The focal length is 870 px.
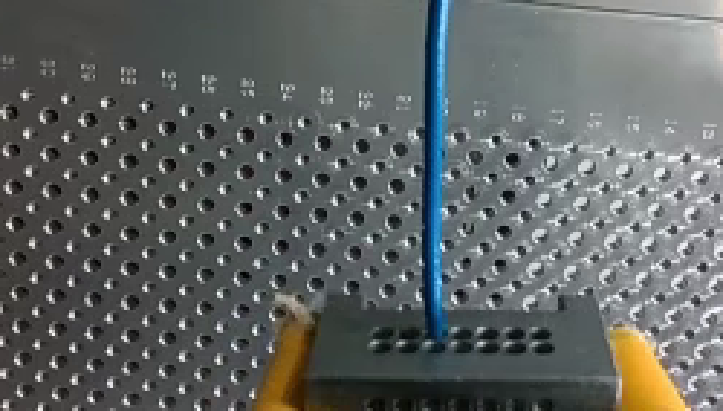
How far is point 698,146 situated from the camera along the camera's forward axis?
0.44 meters

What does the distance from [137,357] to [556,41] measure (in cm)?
28.8

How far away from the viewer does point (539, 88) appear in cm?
44.2

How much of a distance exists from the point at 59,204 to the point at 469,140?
0.22 meters

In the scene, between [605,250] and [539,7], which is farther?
[605,250]

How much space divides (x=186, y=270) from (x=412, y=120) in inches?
5.87

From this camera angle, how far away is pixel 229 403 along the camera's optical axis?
0.51 metres

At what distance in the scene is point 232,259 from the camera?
1.583ft

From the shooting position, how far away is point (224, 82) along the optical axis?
0.46 m

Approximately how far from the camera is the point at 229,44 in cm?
44.9

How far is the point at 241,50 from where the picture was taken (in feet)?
1.48

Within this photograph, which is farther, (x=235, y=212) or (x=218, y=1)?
(x=235, y=212)

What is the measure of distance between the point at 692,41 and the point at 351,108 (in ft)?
0.58

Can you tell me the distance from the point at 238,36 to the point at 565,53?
0.541 feet

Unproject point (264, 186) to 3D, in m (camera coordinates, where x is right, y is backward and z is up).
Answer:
(-0.051, -0.470, 0.010)

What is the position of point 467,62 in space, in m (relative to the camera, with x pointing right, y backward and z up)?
(0.054, -0.441, 0.073)

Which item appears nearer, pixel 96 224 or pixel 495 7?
pixel 495 7

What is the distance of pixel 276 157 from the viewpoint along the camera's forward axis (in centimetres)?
46.4

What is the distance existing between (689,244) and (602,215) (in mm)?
51

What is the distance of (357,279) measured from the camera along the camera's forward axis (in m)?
0.48

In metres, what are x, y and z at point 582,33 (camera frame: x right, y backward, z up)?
(0.111, -0.431, 0.087)
